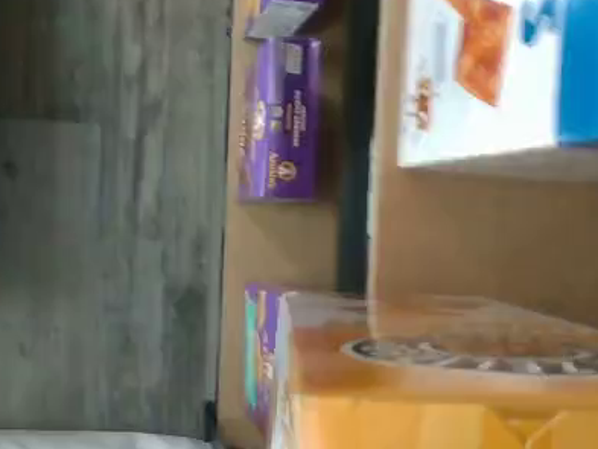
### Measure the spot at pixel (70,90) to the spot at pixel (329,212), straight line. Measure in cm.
31.8

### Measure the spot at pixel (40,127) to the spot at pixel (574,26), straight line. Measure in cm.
89.2

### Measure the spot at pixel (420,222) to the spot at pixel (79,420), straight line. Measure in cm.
78.3

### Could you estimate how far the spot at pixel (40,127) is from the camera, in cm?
102.2

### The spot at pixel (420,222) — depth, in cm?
34.2

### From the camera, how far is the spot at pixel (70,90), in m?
1.027

